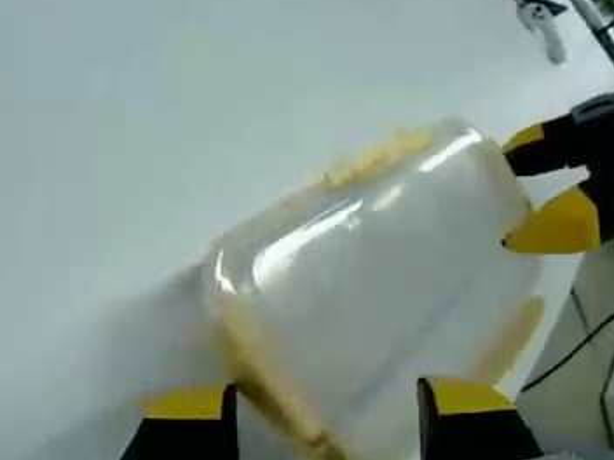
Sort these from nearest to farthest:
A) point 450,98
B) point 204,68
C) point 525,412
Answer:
point 204,68 < point 450,98 < point 525,412

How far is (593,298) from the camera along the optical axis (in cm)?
181.6

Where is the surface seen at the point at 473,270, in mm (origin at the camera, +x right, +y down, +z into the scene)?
(75, 19, 156)

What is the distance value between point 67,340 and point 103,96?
133mm

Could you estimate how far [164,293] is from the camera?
0.170 metres

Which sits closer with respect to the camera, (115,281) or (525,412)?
(115,281)

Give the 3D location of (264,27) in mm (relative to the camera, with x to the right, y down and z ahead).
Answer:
(-34, -151, 246)

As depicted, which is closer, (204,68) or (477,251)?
(477,251)

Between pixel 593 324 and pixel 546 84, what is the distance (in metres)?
2.064

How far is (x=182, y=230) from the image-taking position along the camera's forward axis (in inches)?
7.18

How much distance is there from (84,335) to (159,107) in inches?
5.14

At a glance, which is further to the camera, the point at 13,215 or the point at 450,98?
the point at 450,98

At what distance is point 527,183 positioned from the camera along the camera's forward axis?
343mm

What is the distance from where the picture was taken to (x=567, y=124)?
0.177 metres

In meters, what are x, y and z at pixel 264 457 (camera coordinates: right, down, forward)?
(-0.024, 0.117, 0.164)

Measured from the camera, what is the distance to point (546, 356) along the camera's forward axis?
1455 millimetres

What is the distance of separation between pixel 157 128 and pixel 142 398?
0.465 ft

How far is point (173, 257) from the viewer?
0.177 meters

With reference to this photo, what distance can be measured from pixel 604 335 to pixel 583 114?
258.5 cm

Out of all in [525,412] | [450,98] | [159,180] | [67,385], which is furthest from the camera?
[525,412]

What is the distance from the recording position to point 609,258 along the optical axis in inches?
82.67

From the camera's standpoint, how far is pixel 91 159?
170 millimetres

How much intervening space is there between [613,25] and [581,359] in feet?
8.294
